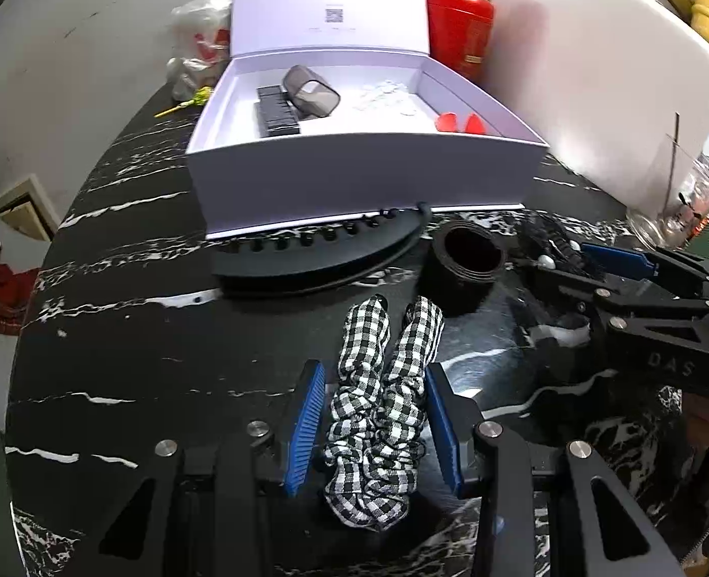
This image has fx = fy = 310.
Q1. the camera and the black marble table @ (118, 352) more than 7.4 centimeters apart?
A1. Yes

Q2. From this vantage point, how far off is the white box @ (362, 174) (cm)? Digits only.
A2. 16.1

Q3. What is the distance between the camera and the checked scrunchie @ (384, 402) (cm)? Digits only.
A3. 10.2

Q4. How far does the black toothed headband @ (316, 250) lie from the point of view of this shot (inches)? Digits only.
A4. 5.8

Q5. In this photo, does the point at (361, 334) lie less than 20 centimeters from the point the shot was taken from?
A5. Yes

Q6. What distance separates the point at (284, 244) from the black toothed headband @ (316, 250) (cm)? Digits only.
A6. 1.7

